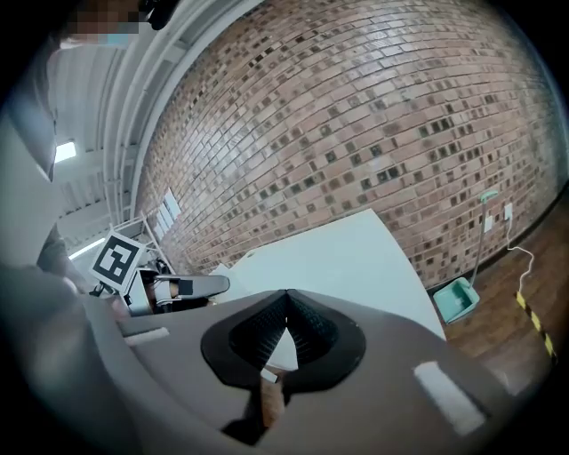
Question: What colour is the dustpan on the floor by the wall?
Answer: The dustpan is a pale green.

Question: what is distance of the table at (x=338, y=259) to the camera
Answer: That's 36.7 centimeters.

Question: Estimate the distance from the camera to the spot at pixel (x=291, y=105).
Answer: Close to 51.4 centimeters.

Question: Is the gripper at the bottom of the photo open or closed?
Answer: The gripper's fingers look closed, with their tips together.

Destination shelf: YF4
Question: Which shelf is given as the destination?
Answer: Shelf YF4

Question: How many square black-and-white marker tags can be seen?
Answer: There is one black-and-white marker tag.

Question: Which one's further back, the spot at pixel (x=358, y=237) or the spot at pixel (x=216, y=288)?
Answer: The spot at pixel (x=358, y=237) is more distant.

